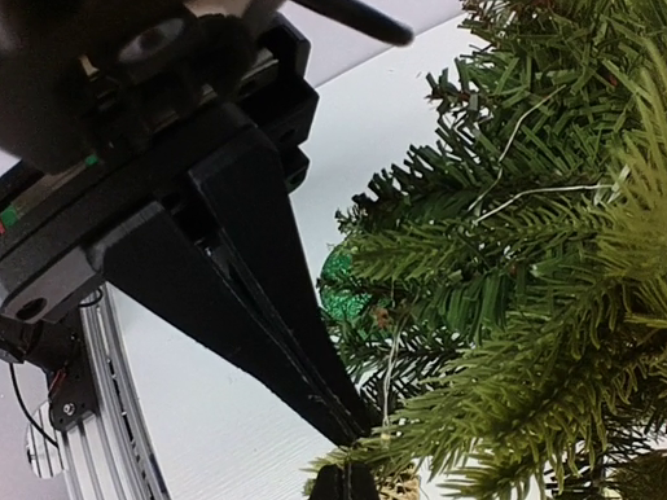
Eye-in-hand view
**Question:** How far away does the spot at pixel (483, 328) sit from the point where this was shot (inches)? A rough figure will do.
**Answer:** Measured from the camera, the spot at pixel (483, 328) is 4 inches away.

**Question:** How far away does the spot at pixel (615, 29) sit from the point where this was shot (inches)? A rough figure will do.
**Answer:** The spot at pixel (615, 29) appears at a camera distance of 3 inches.

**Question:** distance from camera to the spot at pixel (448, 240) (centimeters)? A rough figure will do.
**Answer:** The distance between the lens and the spot at pixel (448, 240) is 11 centimeters.

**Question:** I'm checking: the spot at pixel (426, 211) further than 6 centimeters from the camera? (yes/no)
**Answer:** Yes

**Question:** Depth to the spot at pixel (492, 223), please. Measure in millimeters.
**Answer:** Measured from the camera, the spot at pixel (492, 223) is 102 millimeters away.

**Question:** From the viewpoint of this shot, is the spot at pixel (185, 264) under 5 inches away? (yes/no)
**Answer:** Yes

